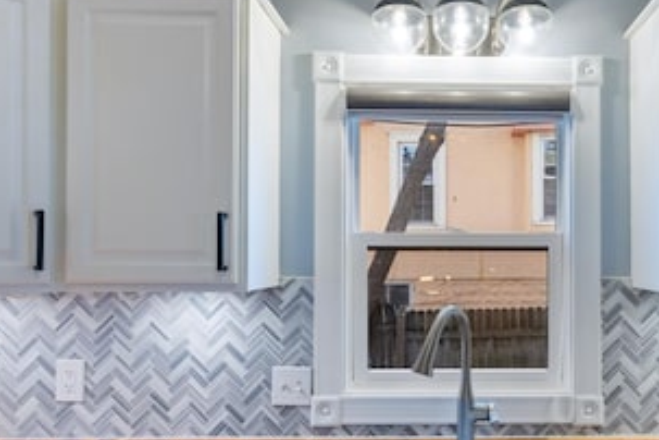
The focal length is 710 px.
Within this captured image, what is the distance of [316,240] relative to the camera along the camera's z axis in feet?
6.91

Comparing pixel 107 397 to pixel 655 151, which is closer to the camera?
pixel 655 151

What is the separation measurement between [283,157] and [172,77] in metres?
0.43

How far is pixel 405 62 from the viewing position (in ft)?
6.82

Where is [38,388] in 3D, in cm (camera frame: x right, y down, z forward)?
(-82, 49, 220)

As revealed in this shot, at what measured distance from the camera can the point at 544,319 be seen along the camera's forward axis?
2.05 meters

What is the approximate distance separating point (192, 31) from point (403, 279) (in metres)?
0.88

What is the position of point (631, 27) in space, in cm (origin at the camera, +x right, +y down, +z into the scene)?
(87, -56, 195)

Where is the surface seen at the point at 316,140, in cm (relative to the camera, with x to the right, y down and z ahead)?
(-3, -23, 212)

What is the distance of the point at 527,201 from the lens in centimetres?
208

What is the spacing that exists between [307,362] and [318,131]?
0.68 m

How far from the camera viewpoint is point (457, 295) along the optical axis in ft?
6.89

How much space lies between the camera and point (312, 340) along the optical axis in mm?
2107

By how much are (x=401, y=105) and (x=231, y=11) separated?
20.9 inches

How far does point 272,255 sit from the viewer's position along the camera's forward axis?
207 centimetres

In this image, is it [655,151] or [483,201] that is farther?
[483,201]

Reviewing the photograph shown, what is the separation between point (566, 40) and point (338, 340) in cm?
112

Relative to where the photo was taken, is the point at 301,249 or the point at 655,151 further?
the point at 301,249

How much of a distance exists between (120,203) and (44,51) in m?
0.40

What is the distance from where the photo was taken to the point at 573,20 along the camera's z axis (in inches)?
81.0

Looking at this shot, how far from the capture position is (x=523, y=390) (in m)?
2.02
